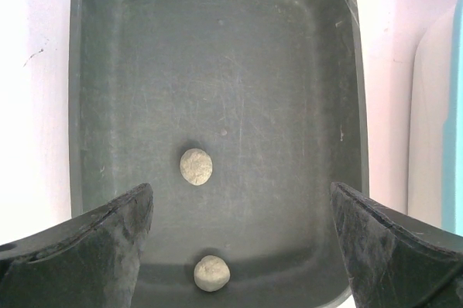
What lateral offset separates the grey tray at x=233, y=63 from the gripper's fingertips (centimeters)? No need to be exact.
left by 1
What's the approach-axis offset to the grey tray from the fingertips (centimeters)? No need to be exact. Number only.
20
